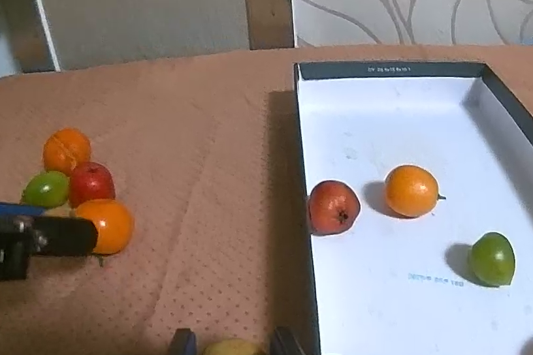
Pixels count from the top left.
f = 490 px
Which way should the box seen at (x=397, y=298) slide to get farther from the centre of the photo, left or right?
right
If the image were displayed upside down on a monitor, which of the green fruit seen at (x=491, y=260) or the red fruit seen at (x=332, y=201) would a viewer see further down the screen?
the red fruit
Which half of the picture (right or left) would you mask so that the box seen at (x=397, y=298) disappears?
right
To correct an aim that landed on the red fruit seen at (x=332, y=201) when the green fruit seen at (x=491, y=260) was the target, which way in the image should it move, right or left?
right
To move the green fruit seen at (x=491, y=260) farther from the frame's centre, would a right or left pan of the camera help?
left
